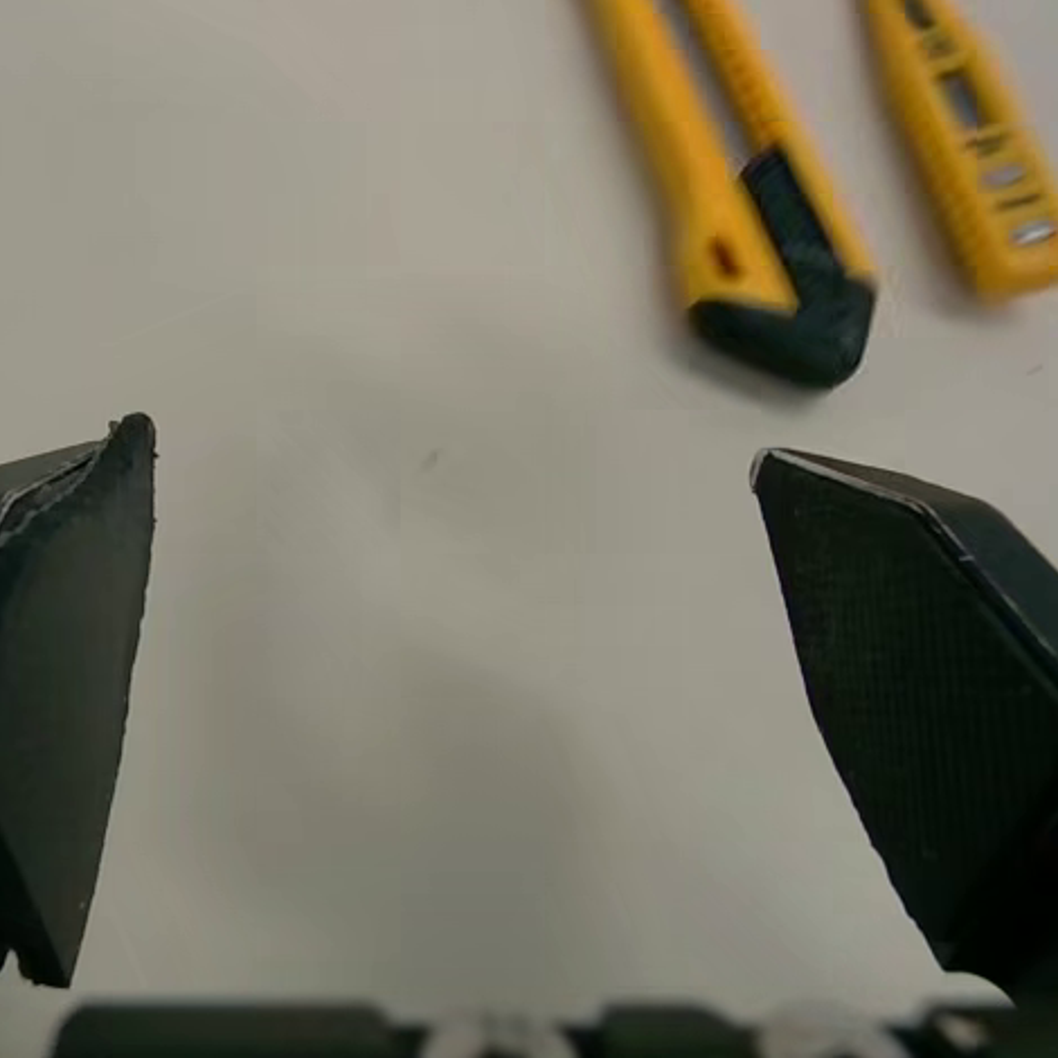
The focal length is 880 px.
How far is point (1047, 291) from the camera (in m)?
0.16
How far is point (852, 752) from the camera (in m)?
0.08
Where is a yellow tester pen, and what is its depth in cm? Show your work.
Location: (1018, 237)
Edge pixels: (917, 152), (1016, 103)
Size in the image = sqrt((1016 - 917)^2 + (152 - 103)^2) = 110 px
Real size: about 2.1 cm
Distance from the camera = focal length * real size / size in the image = 880 * 2.1 / 110 = 16.8 cm
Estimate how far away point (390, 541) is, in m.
0.14
